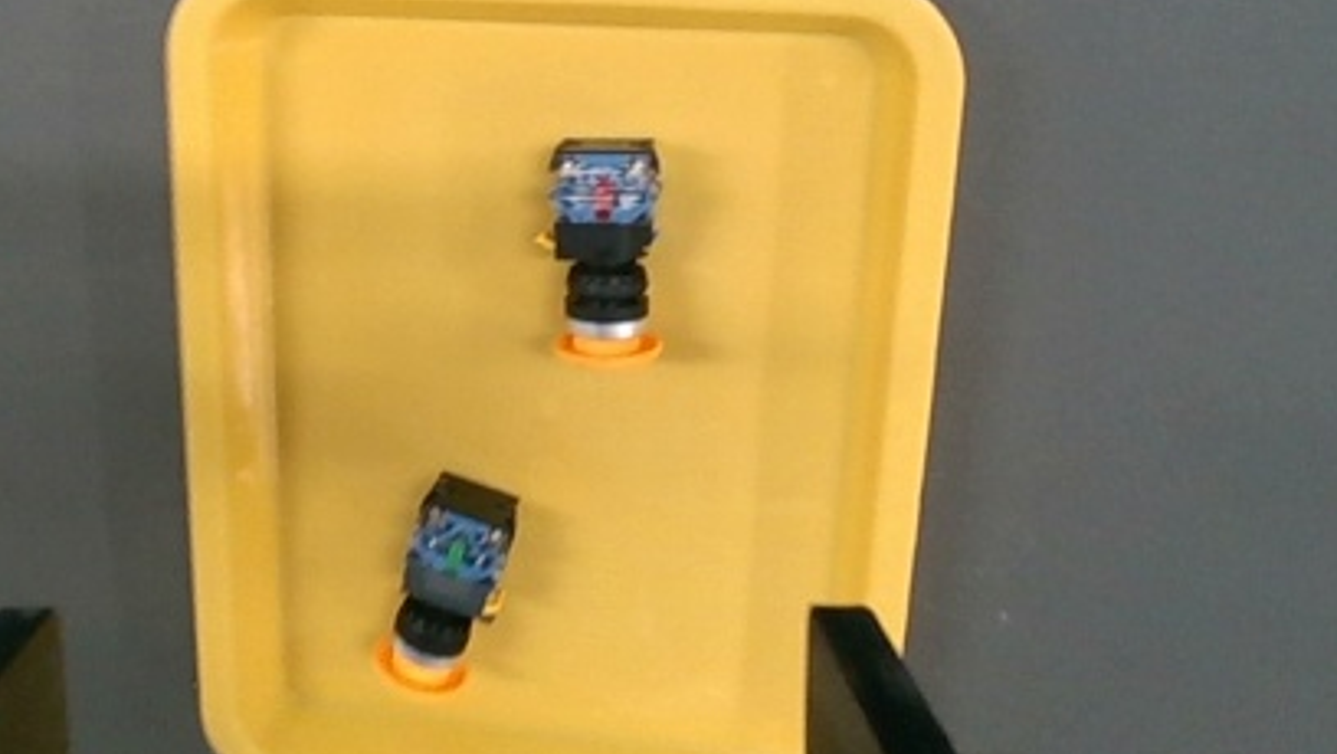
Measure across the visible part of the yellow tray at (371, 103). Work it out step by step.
Physical size ≈ 26.4 cm
Opposite edges: (185, 392), (925, 421)
Size in pixels = √((925 - 185)² + (421 - 392)²) = 741 px
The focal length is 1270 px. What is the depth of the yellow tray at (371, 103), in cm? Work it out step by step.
Distance from the camera = focal length × physical size / size in pixels = 1270 × 26.4 / 741 = 45.2 cm
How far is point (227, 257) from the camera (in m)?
0.46
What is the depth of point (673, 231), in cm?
45.4
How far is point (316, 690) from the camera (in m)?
0.52
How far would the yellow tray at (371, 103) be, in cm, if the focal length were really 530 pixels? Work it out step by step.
Distance from the camera = focal length × physical size / size in pixels = 530 × 26.4 / 741 = 18.9 cm
